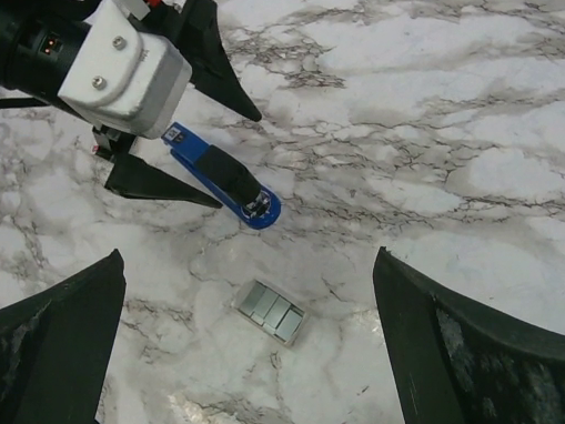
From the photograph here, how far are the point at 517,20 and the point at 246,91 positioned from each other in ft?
0.87

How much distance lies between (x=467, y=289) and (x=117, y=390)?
0.30 m

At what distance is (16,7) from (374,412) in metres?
0.33

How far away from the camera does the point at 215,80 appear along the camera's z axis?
0.31 m

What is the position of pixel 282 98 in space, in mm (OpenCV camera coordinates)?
(0, -118, 451)

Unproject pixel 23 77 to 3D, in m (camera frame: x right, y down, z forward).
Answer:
(-0.146, -0.076, 0.238)

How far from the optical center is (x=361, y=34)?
1.482 feet

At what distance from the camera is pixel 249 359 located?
1.129ft

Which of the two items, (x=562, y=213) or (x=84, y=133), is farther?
(x=84, y=133)

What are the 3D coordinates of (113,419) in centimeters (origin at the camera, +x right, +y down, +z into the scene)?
(-14.2, 17.5, 36.0)

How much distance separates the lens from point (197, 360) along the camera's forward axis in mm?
358

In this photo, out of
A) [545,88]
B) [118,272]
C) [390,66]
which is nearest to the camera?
[118,272]

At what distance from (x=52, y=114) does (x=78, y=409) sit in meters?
0.57

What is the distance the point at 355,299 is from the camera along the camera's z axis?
337 mm

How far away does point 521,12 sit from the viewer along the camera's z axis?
1.306 ft

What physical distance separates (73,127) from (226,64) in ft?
1.12

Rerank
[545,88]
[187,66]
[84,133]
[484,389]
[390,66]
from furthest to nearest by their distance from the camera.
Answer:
[84,133] → [390,66] → [545,88] → [187,66] → [484,389]

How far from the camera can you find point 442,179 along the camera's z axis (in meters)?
0.35

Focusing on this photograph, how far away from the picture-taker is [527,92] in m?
0.36

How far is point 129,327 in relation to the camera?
15.50 inches

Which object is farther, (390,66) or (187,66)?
(390,66)

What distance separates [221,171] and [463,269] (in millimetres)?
200

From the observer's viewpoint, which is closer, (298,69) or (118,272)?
(118,272)
